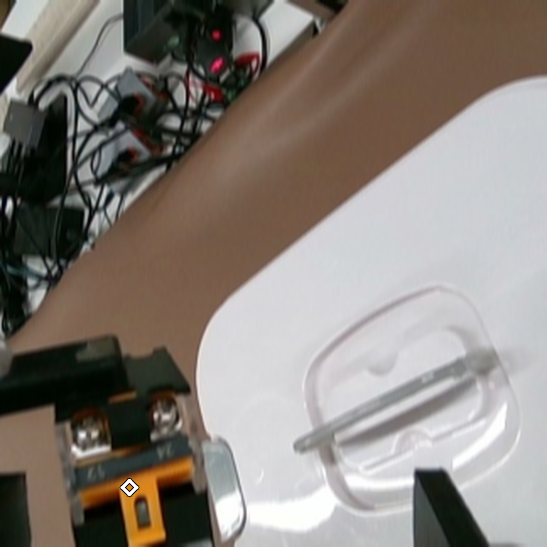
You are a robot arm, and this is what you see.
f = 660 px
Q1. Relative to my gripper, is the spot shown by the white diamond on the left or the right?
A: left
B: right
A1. A

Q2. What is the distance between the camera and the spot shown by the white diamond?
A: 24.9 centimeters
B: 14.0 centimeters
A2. B

